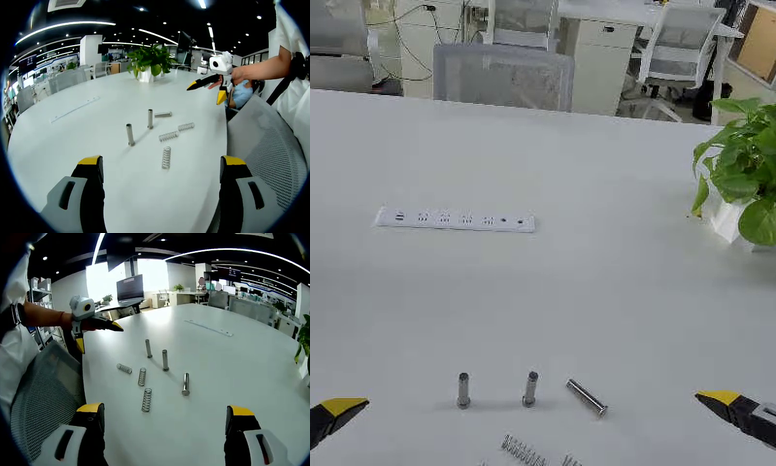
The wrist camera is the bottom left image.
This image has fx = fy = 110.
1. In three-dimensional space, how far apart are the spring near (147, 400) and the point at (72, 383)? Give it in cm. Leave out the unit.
24.2
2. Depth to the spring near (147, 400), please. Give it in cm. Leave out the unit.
21.5
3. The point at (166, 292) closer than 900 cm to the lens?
yes
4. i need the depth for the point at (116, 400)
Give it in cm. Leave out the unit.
22.2
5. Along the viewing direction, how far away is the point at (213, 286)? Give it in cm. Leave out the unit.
298.8
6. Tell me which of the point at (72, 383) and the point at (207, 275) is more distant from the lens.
point at (207, 275)
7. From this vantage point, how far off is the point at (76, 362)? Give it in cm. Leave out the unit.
35.7
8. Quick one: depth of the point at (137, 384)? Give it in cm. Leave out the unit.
25.8
